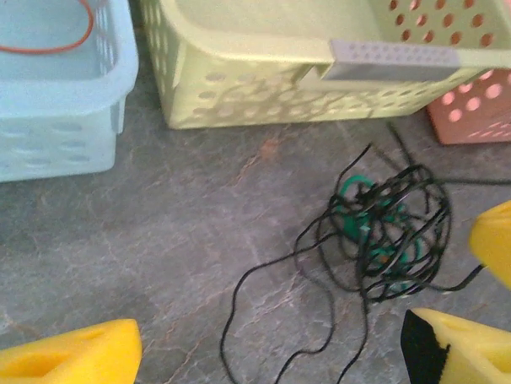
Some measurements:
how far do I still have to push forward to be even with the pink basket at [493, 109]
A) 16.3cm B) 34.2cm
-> A)
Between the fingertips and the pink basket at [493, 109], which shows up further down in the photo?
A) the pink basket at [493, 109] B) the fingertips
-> B)
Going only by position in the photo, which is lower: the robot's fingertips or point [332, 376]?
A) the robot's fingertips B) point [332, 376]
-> B)
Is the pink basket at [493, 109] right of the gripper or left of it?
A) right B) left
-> A)
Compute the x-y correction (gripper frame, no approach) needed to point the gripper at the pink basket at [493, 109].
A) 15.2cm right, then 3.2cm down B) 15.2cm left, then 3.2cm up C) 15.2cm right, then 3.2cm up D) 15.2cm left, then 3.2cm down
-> C)
